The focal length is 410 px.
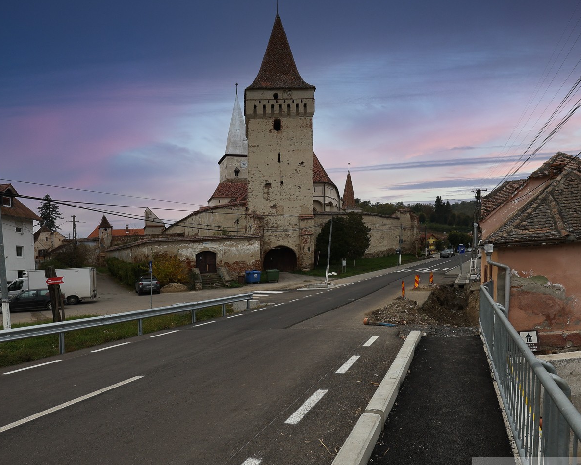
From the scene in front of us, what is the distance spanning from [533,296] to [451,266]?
38550mm

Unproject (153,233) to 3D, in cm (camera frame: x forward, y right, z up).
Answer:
(5671, -1894, -16)

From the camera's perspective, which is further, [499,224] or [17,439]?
[499,224]

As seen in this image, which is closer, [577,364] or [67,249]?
[577,364]

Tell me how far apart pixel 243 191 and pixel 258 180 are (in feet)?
55.6

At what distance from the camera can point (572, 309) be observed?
11185 mm

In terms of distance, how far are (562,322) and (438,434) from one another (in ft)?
28.2

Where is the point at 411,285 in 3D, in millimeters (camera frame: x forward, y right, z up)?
(28160, 8191, -3613)

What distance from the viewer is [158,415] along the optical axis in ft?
18.2

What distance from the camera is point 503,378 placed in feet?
17.9

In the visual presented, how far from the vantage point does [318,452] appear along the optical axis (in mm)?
4424

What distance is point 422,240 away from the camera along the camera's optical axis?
7637cm

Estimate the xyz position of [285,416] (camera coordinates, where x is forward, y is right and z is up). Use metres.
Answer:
(5.40, -0.07, -2.40)

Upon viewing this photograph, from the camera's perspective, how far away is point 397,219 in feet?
202

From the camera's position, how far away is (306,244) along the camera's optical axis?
41936mm

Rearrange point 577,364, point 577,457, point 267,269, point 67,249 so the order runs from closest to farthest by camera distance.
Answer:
point 577,457, point 577,364, point 267,269, point 67,249

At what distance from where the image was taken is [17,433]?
5.11 m

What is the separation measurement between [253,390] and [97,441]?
241 cm

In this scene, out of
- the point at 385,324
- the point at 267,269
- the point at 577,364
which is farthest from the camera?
the point at 267,269

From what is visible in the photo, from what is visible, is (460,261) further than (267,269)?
Yes

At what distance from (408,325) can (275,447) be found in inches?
328

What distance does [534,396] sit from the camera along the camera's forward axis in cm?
359

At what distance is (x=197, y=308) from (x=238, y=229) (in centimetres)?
2943
